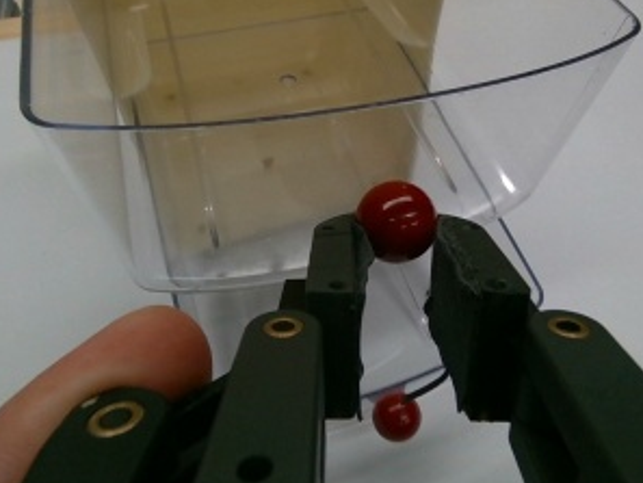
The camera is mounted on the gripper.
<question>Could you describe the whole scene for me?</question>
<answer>Dark gripper jaws reach into view over a pale surface, with part of a person's finger visible at the left. Clear plastic with a tan area behind or inside it takes up much of the upper part of the view. Glossy red round objects stand out against the otherwise muted colours.</answer>
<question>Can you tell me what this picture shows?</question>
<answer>A dark gripper holds a shiny red ball in front of a clear plastic container, with a second red ball lower down.</answer>
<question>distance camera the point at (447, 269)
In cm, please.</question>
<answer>9.1 cm</answer>
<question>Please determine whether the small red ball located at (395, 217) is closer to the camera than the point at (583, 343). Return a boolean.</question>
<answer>false</answer>
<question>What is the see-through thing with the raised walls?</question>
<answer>It is a clear plastic container.</answer>
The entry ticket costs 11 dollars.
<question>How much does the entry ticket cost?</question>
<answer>11 dollars</answer>
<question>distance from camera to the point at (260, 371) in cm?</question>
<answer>6.5 cm</answer>
